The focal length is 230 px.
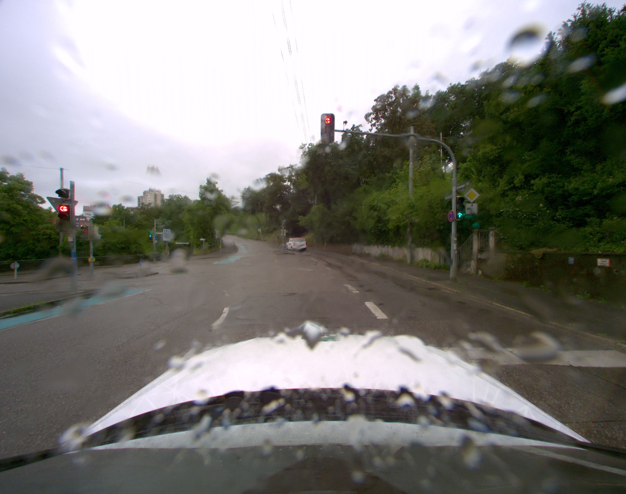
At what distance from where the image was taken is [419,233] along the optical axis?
1484cm

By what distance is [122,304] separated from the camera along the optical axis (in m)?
6.78

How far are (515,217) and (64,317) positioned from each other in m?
13.7

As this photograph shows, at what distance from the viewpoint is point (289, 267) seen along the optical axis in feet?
49.8

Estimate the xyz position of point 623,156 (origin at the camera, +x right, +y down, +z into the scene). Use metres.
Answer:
(7.69, -2.22, 5.89)

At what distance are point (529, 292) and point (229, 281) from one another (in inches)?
424

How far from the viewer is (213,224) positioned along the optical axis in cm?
3464

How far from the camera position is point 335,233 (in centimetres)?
3539

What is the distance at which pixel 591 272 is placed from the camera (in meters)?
6.05

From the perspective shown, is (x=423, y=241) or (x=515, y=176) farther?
(x=423, y=241)

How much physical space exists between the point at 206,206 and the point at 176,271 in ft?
80.3

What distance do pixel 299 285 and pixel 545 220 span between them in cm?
844

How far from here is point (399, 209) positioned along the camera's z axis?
18690 mm

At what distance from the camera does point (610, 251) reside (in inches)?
222

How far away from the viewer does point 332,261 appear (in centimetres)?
1920

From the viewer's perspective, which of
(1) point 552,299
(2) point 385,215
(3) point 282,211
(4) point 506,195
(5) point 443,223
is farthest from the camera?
(3) point 282,211

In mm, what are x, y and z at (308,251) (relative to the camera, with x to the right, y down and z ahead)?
(-1283, 864, 33198)

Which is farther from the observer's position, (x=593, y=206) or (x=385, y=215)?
(x=385, y=215)

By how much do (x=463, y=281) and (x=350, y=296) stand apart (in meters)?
4.80

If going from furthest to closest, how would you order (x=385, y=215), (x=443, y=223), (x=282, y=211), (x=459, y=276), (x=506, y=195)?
(x=282, y=211) → (x=385, y=215) → (x=443, y=223) → (x=459, y=276) → (x=506, y=195)

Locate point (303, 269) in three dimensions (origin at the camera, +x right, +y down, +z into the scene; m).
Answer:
(-0.83, 1.42, 13.95)

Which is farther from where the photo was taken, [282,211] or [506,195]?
[282,211]

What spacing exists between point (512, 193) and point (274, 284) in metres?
9.39
